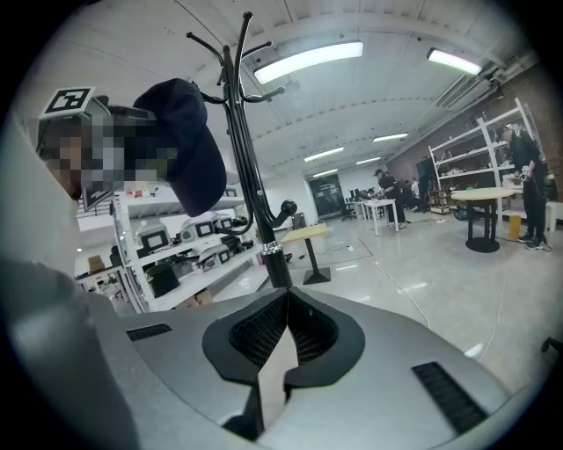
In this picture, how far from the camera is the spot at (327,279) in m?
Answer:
1.67 meters.
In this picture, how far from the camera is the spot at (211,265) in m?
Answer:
1.34 meters.
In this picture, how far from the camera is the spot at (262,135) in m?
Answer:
2.55 meters.
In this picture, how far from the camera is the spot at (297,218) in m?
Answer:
5.30 meters.
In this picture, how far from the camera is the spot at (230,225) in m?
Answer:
1.74 meters.
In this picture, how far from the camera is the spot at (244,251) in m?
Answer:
1.96 meters.
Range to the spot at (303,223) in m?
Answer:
5.29 meters.
